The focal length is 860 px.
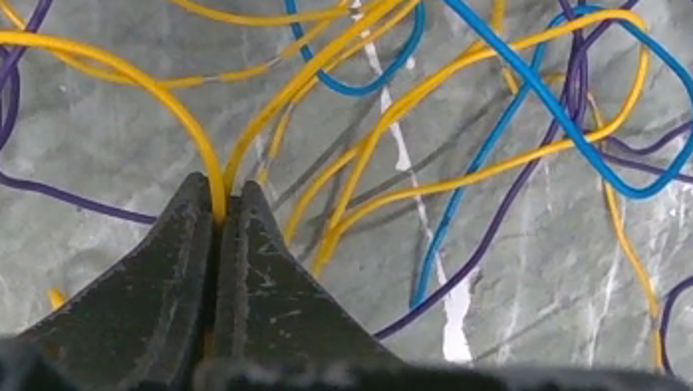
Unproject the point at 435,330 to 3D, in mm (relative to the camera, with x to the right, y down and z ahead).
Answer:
(23, 35, 235)

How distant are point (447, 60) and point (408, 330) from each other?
0.072m

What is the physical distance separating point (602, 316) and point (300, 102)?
112 mm

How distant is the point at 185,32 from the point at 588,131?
0.359 feet

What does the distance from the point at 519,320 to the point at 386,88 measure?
79mm

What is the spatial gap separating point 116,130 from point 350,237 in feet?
0.212

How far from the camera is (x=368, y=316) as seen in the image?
226 mm

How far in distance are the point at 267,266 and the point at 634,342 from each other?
18.6 cm

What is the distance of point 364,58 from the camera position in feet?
0.663

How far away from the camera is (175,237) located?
11.2cm

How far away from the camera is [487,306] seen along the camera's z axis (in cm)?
23.9

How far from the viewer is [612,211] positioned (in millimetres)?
243

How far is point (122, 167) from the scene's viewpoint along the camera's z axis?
19.0 cm

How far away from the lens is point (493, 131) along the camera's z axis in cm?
22.1

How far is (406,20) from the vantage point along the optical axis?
20.2 centimetres

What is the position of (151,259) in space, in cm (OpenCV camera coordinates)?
(-2.4, 0.8, 10.4)

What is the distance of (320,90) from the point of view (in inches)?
7.91

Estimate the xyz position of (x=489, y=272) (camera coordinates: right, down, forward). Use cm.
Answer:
(3.7, 2.0, 23.5)
